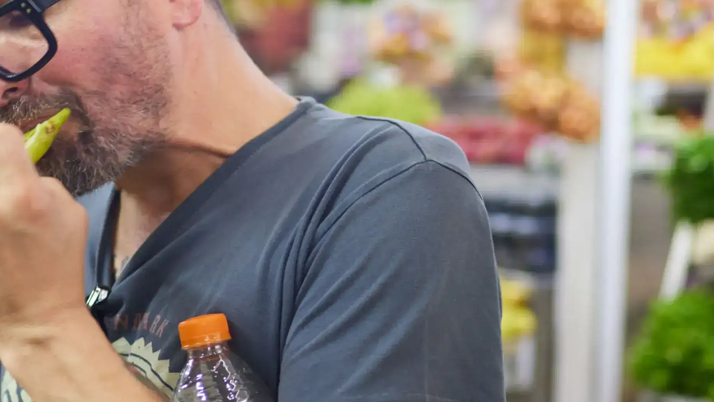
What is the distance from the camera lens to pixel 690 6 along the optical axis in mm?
4510

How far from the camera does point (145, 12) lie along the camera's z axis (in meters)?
0.99

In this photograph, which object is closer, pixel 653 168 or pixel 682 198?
pixel 682 198

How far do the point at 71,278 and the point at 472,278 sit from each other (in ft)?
1.18

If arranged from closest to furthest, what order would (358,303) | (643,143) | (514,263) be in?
(358,303)
(514,263)
(643,143)

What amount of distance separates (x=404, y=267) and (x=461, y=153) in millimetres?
223

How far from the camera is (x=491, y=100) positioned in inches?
200

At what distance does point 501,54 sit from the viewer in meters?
4.82

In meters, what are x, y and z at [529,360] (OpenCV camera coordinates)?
(0.58, 0.53, 3.33)

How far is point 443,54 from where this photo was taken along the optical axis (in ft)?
16.0

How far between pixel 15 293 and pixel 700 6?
4257mm

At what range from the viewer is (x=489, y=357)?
3.03 feet

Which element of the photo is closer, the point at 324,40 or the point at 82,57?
the point at 82,57

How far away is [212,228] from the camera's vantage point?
1.00 m

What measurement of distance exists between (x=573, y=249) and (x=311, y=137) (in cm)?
206

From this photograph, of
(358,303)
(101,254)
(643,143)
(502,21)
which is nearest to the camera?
(358,303)

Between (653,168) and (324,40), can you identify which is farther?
(324,40)

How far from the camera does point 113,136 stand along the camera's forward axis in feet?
3.20

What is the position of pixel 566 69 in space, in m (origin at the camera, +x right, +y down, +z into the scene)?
(0.62, -0.39, 2.91)

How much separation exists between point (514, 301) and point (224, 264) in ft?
8.15

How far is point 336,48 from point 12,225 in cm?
566

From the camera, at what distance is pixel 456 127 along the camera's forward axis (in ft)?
14.1

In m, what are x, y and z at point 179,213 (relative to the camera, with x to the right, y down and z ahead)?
(-0.18, 0.01, 1.03)
